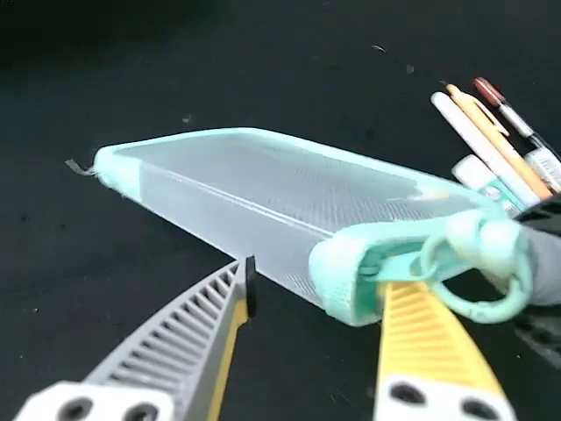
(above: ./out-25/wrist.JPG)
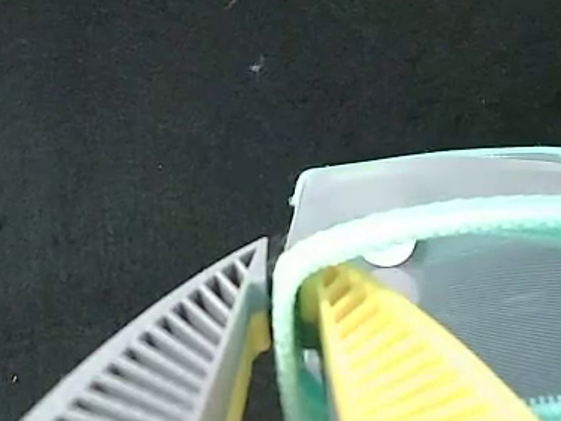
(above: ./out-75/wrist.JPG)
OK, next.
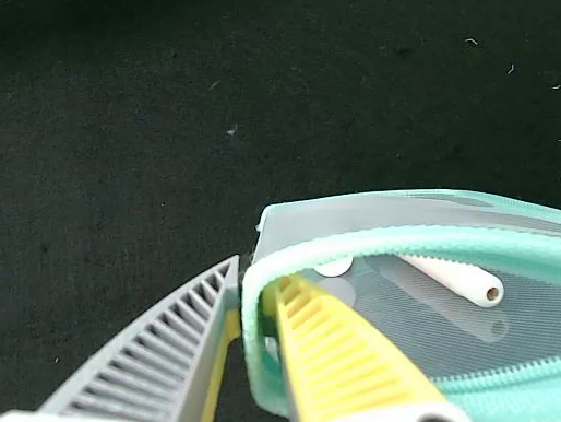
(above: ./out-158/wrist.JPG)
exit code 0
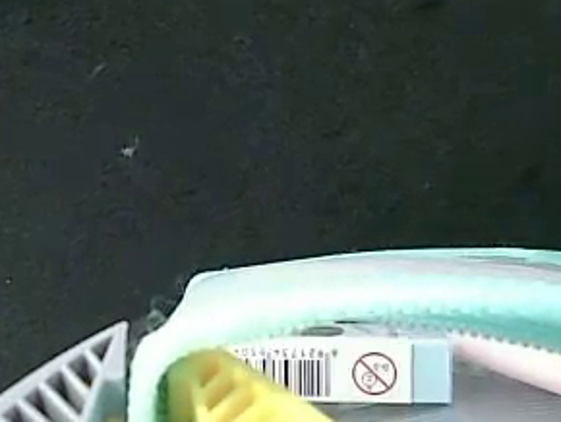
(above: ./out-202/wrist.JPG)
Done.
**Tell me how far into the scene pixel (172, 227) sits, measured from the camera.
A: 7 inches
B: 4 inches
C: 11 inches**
C

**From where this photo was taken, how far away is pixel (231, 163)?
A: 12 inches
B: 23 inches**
A

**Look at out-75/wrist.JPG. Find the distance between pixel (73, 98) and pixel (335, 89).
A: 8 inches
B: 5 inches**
B

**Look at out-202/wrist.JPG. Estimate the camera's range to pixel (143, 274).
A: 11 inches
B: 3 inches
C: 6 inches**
A

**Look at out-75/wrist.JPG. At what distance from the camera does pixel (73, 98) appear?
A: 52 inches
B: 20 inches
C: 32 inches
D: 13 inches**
D

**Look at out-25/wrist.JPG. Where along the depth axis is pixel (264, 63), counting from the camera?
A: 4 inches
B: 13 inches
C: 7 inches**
B

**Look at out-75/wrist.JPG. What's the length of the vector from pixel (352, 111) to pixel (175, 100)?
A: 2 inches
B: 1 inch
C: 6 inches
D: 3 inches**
D

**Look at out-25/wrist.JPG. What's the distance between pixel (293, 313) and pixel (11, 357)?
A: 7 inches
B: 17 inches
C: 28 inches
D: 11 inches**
A

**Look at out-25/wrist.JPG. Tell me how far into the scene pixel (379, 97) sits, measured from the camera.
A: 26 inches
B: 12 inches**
B

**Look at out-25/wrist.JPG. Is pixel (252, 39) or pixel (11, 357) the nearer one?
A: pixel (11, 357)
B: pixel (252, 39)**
A

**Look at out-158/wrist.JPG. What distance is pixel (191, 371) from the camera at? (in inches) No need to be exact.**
4 inches

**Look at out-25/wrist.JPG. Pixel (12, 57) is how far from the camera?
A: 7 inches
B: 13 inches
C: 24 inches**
B

